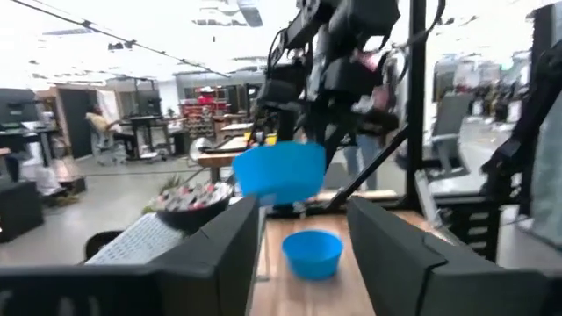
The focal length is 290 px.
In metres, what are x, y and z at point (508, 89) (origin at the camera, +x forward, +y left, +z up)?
(3.880, -3.123, 0.968)

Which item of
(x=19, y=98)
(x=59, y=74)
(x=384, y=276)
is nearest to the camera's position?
(x=384, y=276)

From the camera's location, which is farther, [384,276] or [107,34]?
[107,34]

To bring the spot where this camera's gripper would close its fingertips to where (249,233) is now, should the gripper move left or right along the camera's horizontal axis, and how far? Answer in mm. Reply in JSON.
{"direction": "left", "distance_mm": 20}

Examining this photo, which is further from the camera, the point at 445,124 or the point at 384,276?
the point at 445,124

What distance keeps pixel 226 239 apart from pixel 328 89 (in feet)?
0.999

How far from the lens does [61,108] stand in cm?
424.1

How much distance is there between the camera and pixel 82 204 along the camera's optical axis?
3764mm

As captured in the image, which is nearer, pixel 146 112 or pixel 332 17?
pixel 332 17

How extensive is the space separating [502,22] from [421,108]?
422.8cm

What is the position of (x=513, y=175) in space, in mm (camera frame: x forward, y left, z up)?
(889, -730, -50)

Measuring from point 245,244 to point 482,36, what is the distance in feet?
15.897

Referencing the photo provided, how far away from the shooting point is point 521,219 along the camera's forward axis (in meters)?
2.592

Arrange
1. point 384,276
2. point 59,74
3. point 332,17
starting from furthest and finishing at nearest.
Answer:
point 59,74 > point 332,17 > point 384,276

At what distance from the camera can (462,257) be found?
0.062m

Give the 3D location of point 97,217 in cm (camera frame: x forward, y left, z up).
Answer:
(328.2, 215.4, -66.7)

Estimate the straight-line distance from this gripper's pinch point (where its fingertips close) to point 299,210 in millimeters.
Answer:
772

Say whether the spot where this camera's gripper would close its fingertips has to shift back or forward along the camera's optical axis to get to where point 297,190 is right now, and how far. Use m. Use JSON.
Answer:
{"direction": "forward", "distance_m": 0.216}

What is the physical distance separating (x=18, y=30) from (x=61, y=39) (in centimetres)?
48.3

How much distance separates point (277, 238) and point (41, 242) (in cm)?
312.0

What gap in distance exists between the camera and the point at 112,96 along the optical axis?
15.274 feet

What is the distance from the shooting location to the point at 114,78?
461.6 centimetres

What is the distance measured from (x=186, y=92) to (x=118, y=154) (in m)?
1.569

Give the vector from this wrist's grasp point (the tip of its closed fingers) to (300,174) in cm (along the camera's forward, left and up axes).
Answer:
(21.0, -1.0, 0.3)

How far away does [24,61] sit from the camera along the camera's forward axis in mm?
3964

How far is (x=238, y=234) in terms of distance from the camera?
72 millimetres

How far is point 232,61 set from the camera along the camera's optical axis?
470.3 cm
